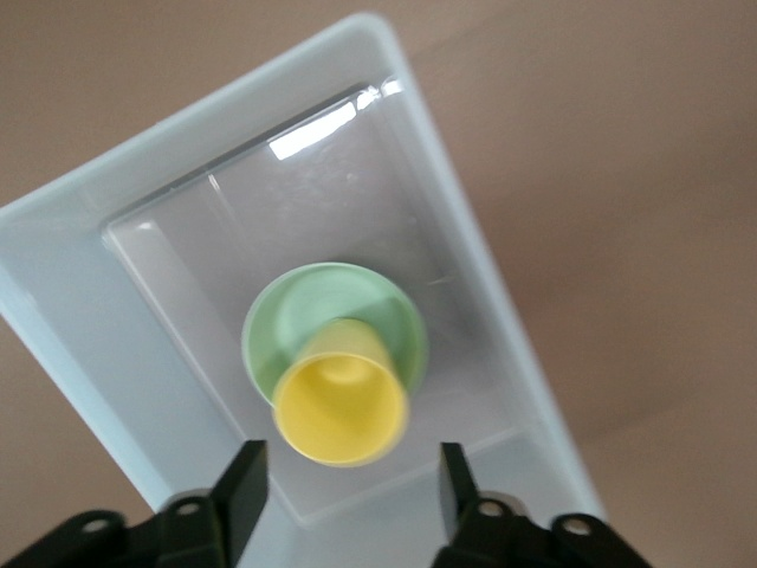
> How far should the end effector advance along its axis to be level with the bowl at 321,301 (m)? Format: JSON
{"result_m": 0.19}
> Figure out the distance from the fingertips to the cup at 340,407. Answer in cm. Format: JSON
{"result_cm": 15}
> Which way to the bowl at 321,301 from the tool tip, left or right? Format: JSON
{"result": "left"}
